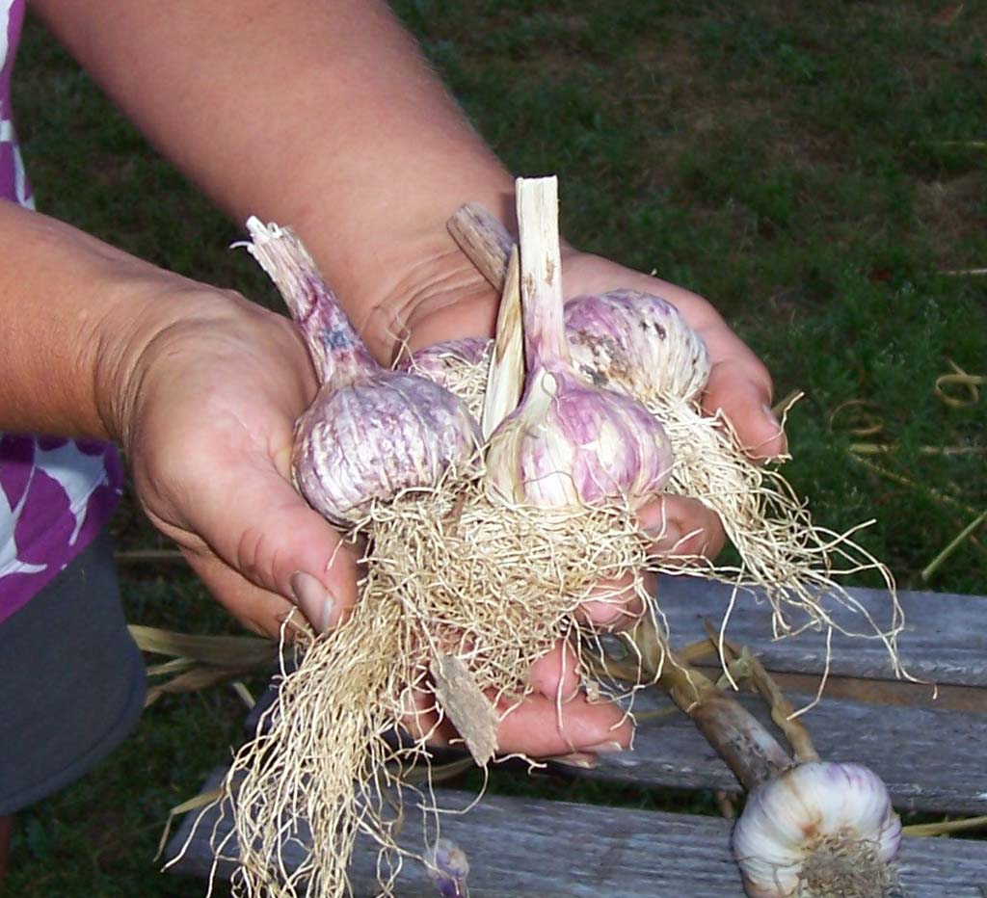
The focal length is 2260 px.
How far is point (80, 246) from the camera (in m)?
0.61
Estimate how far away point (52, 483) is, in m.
0.70
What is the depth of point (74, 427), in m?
0.62
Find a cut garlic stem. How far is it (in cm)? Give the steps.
Pixel: (505, 356)
Edges: (488, 438), (516, 247)
Size in pixels = √((516 − 488)² + (438 − 247)²) = 193 px
Actual size ≈ 5.4 cm
Depth = focal length × actual size ÷ size in pixels = 2260 × 5.4 ÷ 193 = 63.2 cm
